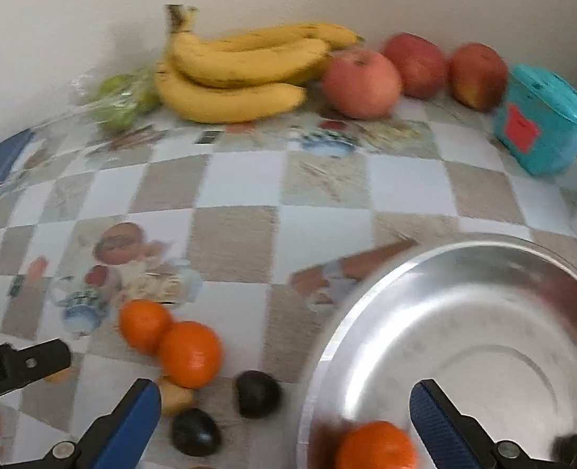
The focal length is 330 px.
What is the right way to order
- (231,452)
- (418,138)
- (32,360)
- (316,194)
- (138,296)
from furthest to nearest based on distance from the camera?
1. (418,138)
2. (316,194)
3. (138,296)
4. (231,452)
5. (32,360)

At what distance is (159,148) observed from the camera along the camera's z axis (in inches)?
11.71

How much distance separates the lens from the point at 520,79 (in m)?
0.20

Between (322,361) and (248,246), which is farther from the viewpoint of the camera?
(248,246)

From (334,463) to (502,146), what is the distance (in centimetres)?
30.9

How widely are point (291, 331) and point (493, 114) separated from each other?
32.4 centimetres

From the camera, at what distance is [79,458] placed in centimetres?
5.4

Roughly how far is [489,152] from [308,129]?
0.17 metres

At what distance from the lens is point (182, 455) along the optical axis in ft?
0.47

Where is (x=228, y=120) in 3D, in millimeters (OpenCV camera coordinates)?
(-56, -112, 296)

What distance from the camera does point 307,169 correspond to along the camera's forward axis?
0.25 metres

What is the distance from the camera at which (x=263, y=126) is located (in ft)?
0.97

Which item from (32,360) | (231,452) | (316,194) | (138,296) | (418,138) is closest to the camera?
(32,360)

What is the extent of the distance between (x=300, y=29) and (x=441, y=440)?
34.7 cm

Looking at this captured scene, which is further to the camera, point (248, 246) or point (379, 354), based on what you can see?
point (248, 246)

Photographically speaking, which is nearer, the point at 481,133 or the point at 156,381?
the point at 156,381

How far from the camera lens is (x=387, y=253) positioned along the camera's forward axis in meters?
0.20

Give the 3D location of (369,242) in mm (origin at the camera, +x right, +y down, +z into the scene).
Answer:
(54, 4, 210)

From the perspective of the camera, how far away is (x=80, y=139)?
357mm

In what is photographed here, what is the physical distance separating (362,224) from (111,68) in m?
0.42

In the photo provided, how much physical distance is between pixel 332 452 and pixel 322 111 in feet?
0.94

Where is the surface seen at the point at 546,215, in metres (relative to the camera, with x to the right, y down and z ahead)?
(0.218, -0.028, 0.212)

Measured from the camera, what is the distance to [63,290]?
22.0 centimetres
